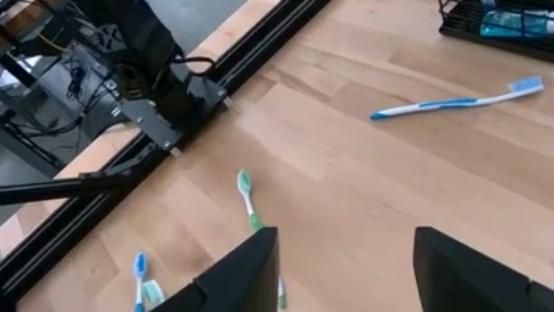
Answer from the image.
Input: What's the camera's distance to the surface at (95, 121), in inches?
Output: Approximately 85.6 in.
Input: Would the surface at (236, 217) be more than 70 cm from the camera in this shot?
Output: No.
